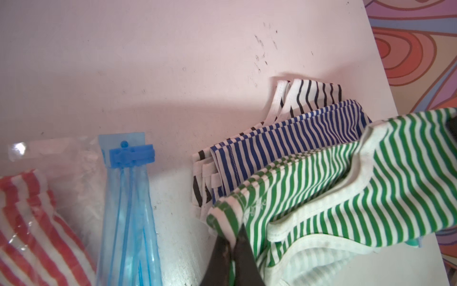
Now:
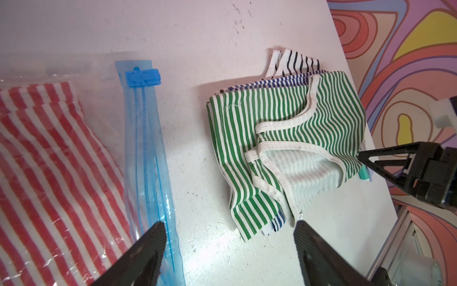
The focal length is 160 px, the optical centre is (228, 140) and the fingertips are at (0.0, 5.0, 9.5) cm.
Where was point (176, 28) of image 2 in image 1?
[184, 73]
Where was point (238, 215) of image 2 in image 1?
out of view
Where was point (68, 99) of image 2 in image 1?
[31, 194]
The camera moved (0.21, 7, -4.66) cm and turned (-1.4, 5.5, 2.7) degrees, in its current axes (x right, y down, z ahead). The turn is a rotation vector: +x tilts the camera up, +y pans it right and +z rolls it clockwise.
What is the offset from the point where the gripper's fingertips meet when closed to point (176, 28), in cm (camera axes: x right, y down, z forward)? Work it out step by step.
In image 1: (184, 73)
Lens distortion: small, but non-square pixels can throw off triangulation
Estimated depth ≈ 21.4 cm
Right of the camera ≈ -7.0 cm
Down from the camera ≈ -14.0 cm
Offset = (right, down, depth) − fingertips = (-7.0, -14.0, 21.4) − (0.0, 5.0, 9.5) = (-7.0, -19.0, 11.9) cm
Between the fingers? no
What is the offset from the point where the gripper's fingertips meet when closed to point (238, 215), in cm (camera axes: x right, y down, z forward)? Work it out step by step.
In image 1: out of view, so can't triangulate
Estimated depth ≈ 20.0 cm
Right of the camera ≈ 1.3 cm
Down from the camera ≈ 8.7 cm
Offset = (right, down, depth) − fingertips = (1.3, 8.7, 20.0) − (0.0, 5.0, 9.5) = (1.3, 3.7, 10.5) cm
Between the fingers? no
